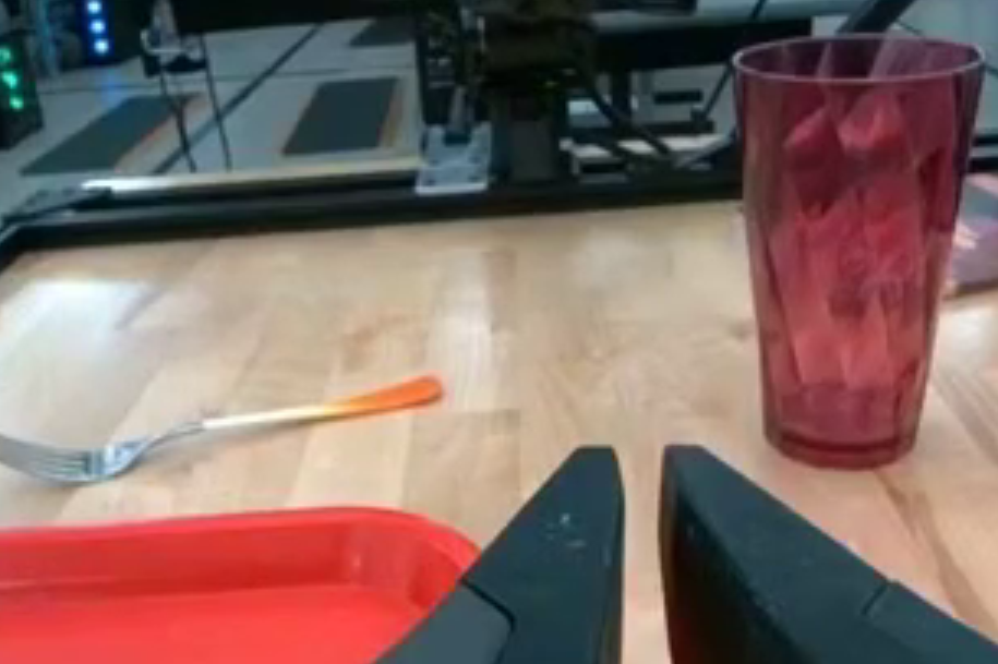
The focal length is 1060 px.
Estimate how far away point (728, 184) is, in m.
0.765
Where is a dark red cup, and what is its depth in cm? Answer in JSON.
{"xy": [855, 103], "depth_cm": 36.8}
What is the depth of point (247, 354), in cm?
58.1
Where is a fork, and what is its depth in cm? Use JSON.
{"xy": [70, 466], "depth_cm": 47.1}
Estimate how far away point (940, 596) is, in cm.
35.7
